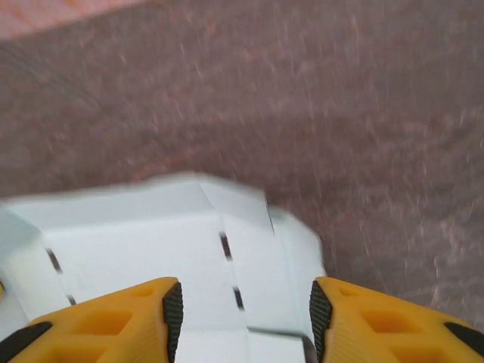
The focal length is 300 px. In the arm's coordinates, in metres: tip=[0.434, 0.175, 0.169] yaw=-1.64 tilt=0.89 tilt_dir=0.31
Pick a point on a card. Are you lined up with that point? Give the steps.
Card: at (151, 242)
Spot straight below the gripper: (328, 288)
Gap right in the picture: about -0.110 m
Gap up in the picture: about 0.031 m
Picture right, in the arm's axes = (cos(yaw), sin(yaw)) = (cos(-1.64), sin(-1.64)) = (-0.069, -0.998)
Picture up, in the arm's axes = (-sin(yaw), cos(yaw)) = (0.998, -0.069)
Move = gap right * picture right + gap up * picture up = -0.110 * (-0.069, -0.998) + 0.031 * (0.998, -0.069) = (0.039, 0.108) m
New position = tip + move = (0.434, 0.175) + (0.039, 0.108) = (0.473, 0.283) m
Distance to move = sqrt(0.039^2 + 0.108^2) = 0.115 m
Lined up (within 0.02 m)? 0.115 >= 0.02, so no
